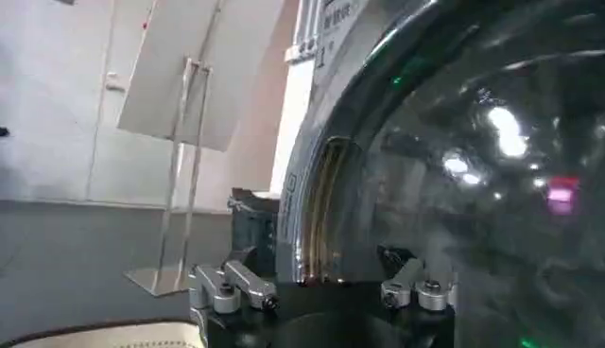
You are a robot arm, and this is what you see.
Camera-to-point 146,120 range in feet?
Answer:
4.4ft
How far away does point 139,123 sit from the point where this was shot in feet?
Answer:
4.4ft
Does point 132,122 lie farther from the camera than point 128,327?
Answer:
Yes
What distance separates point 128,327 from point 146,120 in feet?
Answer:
3.2ft
